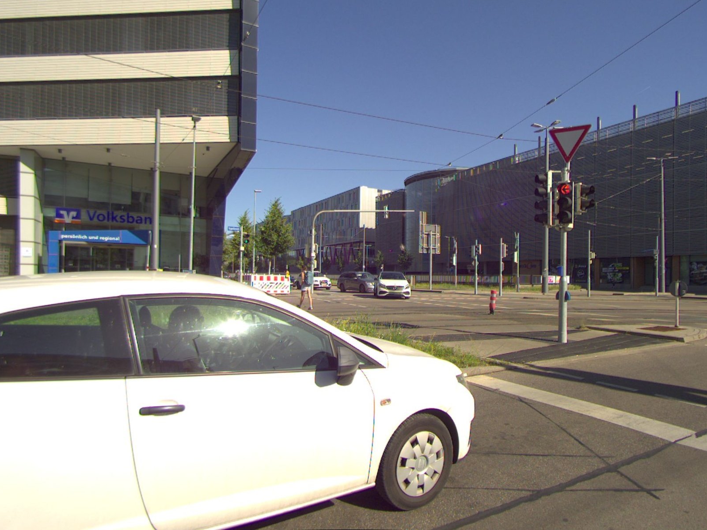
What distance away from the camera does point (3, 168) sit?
28236 mm

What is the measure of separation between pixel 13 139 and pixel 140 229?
8.33m

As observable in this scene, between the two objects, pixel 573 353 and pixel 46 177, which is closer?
pixel 573 353

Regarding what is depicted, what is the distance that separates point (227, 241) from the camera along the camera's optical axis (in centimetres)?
4420

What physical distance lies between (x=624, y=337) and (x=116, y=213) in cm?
3156

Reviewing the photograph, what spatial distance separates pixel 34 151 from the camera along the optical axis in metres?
27.6

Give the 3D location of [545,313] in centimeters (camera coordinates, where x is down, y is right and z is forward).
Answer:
(156, 638, 1446)

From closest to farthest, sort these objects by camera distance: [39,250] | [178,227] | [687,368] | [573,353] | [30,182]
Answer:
[687,368] → [573,353] → [30,182] → [39,250] → [178,227]

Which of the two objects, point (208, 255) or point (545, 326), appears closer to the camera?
point (545, 326)

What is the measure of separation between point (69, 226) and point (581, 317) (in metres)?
29.0

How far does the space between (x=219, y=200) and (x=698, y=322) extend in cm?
2773

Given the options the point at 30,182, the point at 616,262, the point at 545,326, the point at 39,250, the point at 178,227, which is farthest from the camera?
the point at 616,262

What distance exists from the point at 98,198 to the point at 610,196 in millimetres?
65573

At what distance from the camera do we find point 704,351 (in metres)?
7.98

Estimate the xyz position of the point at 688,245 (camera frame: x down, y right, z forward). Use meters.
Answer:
(-2.37, 42.91, 55.80)

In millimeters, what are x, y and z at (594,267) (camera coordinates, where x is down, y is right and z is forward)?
(407, 37116, 67081)

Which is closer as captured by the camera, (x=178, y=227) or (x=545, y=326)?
(x=545, y=326)

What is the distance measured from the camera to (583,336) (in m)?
9.28

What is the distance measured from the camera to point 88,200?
30.0m

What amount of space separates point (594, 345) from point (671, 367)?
64.0 inches

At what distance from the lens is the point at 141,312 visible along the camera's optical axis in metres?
2.29

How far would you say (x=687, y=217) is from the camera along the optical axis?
55.7 metres

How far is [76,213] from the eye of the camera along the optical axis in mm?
29587
